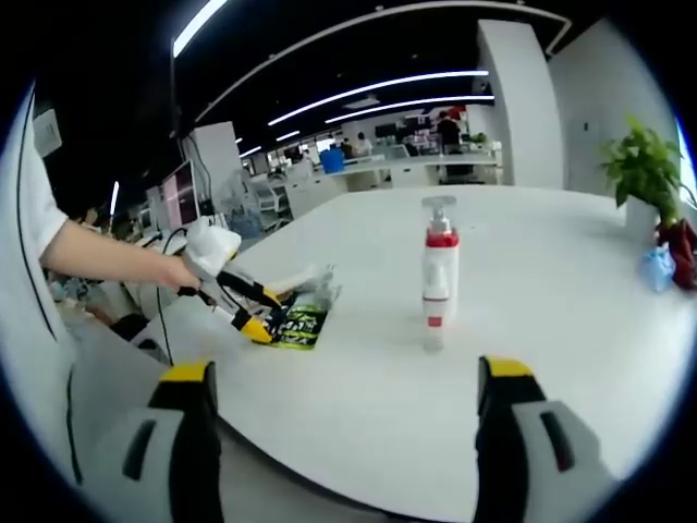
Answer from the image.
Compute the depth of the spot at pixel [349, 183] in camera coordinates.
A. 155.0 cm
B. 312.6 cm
B.
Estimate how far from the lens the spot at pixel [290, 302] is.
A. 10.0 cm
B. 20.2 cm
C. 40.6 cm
C.
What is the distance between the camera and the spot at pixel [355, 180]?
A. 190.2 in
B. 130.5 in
B.
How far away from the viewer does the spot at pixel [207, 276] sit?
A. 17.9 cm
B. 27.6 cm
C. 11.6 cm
B.
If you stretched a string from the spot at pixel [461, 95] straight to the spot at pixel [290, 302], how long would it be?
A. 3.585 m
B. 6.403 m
B.
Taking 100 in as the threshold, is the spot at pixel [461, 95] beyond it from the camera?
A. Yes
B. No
A.
